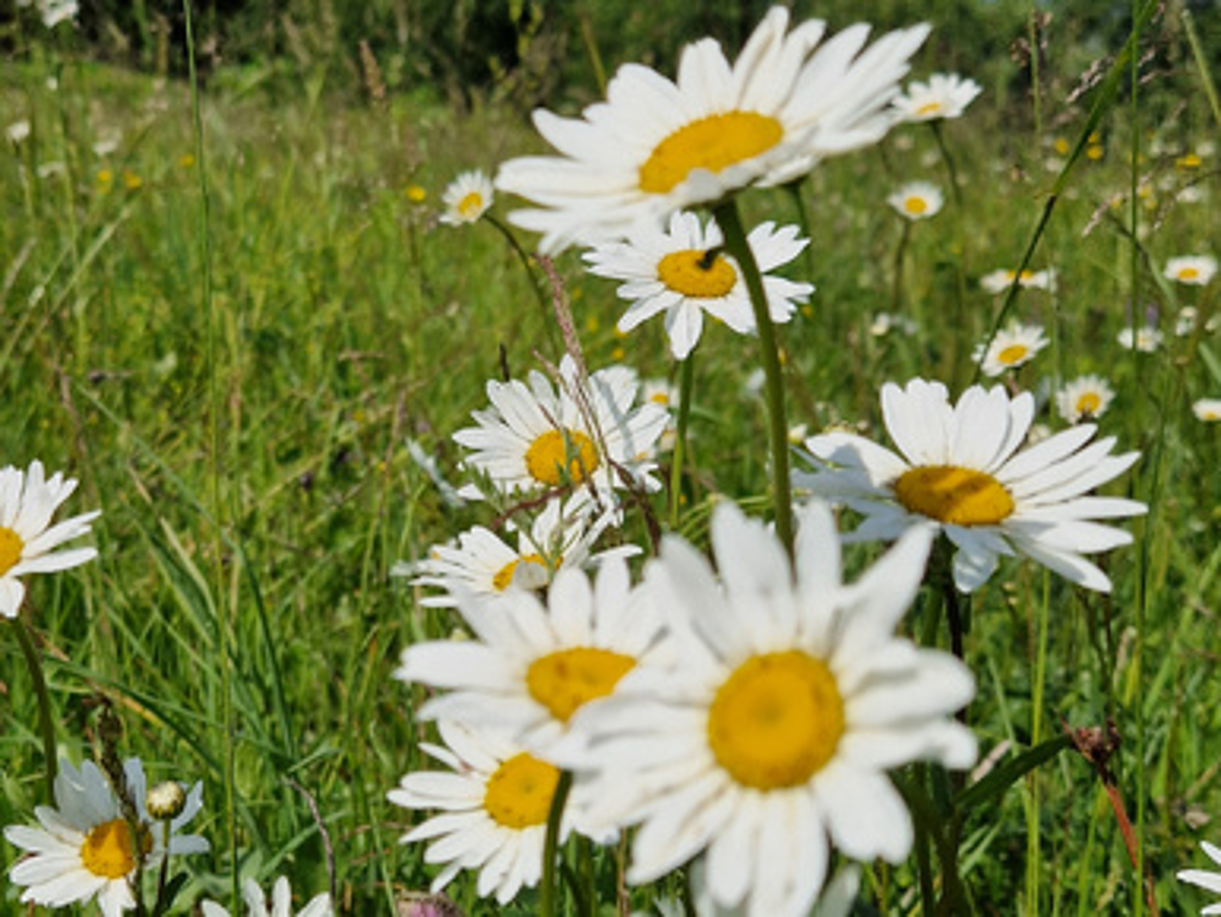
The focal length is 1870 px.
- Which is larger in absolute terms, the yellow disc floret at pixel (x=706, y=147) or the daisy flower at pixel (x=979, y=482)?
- The daisy flower.
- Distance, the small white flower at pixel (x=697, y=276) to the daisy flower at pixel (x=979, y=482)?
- Around 4.9 inches.
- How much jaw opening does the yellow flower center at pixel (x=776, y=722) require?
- Around 0.6 inches.
